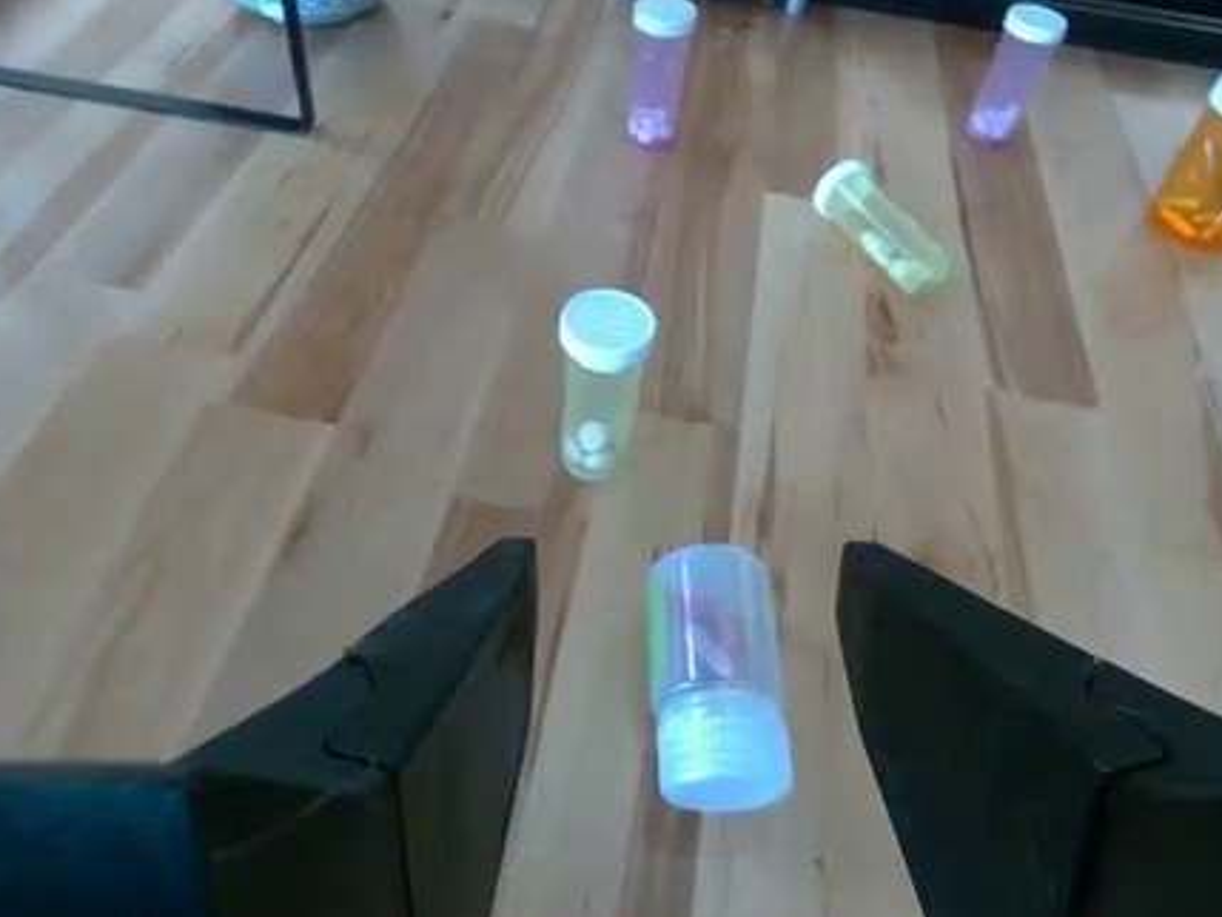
### Suppose a depth sensor's output is colored so far things are bright and near things are dark. Which of the ribbed white cap located at 719,736 or the yellow-green bottle located at 853,203 shows up darker?
the ribbed white cap

### If pixel rows were numbered from the bottom of the photo upward, which of the ribbed white cap located at 719,736 or the yellow-green bottle located at 853,203 would sit on a higher-numbered row?
the yellow-green bottle

